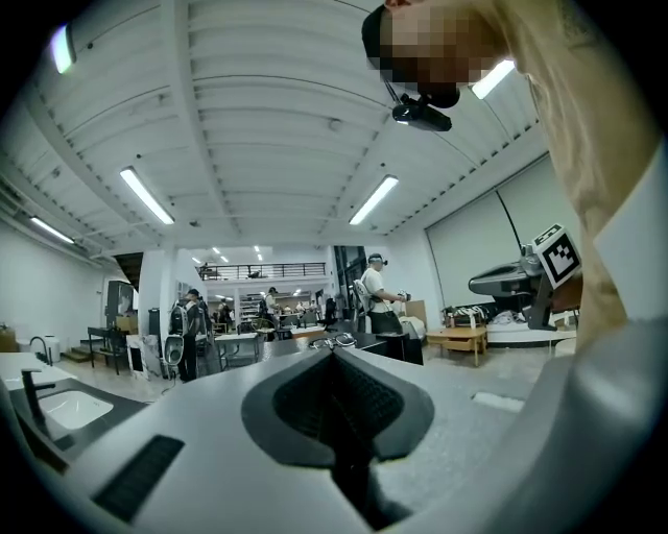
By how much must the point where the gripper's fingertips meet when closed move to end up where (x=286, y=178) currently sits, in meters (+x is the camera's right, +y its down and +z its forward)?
(-0.757, -1.502, 2.177)

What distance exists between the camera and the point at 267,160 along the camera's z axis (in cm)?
187.2

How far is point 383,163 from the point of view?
214.8 centimetres

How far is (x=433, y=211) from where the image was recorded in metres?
3.311

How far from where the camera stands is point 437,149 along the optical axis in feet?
5.993

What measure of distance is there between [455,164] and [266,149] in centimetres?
306.2

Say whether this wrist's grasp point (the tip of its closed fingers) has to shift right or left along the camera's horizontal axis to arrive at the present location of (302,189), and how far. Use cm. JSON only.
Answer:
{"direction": "left", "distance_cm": 55.3}

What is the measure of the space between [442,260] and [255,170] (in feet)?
13.798

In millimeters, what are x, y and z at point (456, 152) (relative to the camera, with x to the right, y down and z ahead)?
(1994, -1885, 1829)

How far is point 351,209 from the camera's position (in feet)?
10.881

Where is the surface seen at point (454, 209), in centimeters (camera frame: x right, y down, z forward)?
(262.7, -130.0, 282.4)

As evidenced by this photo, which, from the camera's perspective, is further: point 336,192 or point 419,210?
point 419,210

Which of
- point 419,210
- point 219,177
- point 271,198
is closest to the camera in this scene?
point 219,177

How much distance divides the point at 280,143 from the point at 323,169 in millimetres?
762

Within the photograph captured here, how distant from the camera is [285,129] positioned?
148.6 cm

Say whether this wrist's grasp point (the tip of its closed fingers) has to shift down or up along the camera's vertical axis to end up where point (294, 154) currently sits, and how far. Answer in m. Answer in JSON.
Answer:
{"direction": "up", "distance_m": 1.625}

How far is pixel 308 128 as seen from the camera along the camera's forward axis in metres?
1.520

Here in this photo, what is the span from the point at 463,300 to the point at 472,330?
1.004 metres

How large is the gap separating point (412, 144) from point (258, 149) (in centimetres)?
213.5

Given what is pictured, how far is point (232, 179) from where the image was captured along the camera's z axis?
2049mm

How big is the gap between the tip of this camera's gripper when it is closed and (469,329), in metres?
3.328

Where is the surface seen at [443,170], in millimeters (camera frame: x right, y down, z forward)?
(1989, -1789, 2260)

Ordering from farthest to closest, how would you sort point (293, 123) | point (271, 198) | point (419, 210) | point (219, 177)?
1. point (419, 210)
2. point (271, 198)
3. point (219, 177)
4. point (293, 123)

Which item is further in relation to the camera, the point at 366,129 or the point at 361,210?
the point at 361,210

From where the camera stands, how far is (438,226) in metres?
3.356

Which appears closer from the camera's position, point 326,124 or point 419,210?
point 326,124

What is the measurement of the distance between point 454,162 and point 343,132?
2.006 meters
